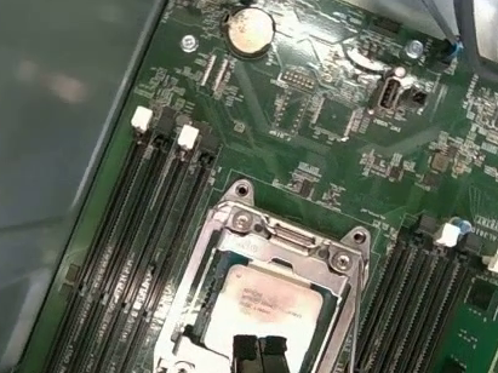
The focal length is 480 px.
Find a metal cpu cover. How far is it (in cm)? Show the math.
Pixel: (267, 294)
Edge pixels: (184, 275), (344, 337)
Span in the image = sqrt((344 - 184)**2 + (337 - 275)**2) = 172 px
True span ~ 7.5 cm
Distance = focal length * true span / span in the image = 480 * 7.5 / 172 = 20.9 cm
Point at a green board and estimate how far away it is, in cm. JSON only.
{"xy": [332, 161], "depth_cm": 21.4}
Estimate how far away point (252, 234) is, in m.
0.207
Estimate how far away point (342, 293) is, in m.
0.207
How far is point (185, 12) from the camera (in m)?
0.216
